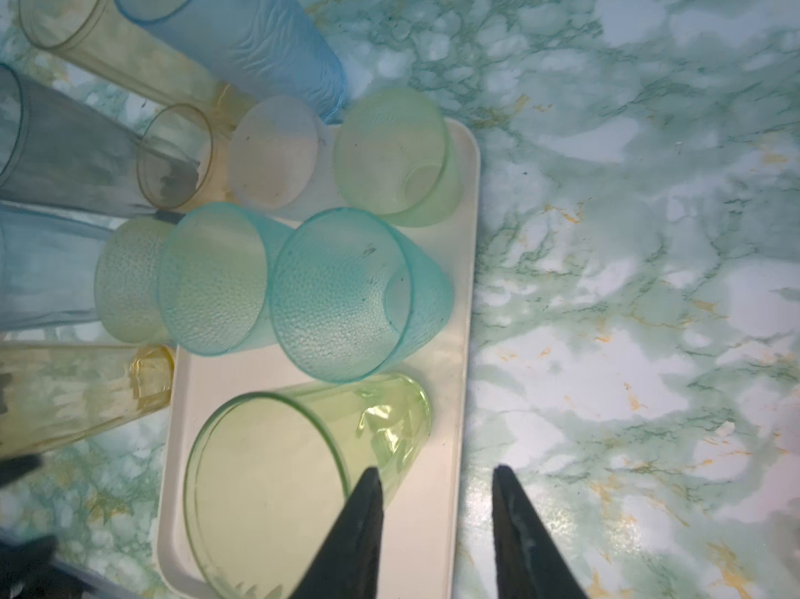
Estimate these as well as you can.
Trimming one side off the image so that the pale blue tumbler near (220, 7) stays in, which side goes, the left or right? Return JSON.

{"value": "right"}

For the pale blue tumbler near (220, 7) to switch to the other side of the gripper, must it move right or left in the camera's view? Return JSON.

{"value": "right"}

